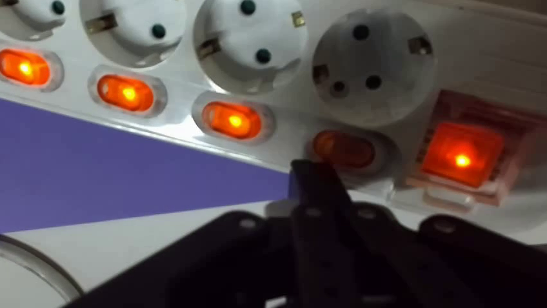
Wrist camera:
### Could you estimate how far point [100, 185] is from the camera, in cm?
23.5

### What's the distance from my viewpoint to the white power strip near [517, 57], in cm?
15.6

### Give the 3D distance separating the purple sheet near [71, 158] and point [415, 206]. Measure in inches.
6.4

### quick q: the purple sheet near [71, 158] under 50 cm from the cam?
Yes.

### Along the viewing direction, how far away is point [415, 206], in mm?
180

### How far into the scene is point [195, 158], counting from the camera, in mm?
224

